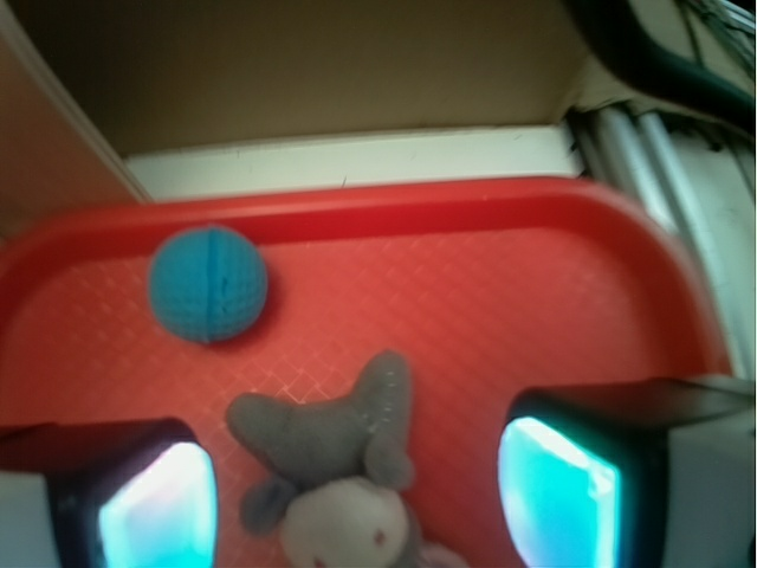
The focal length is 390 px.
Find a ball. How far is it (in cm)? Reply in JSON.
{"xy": [209, 284], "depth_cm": 14.4}
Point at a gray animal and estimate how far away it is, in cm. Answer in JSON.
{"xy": [337, 472], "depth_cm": 12.6}
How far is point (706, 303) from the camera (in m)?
0.146
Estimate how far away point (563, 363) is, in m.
0.165
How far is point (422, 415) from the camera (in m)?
0.158
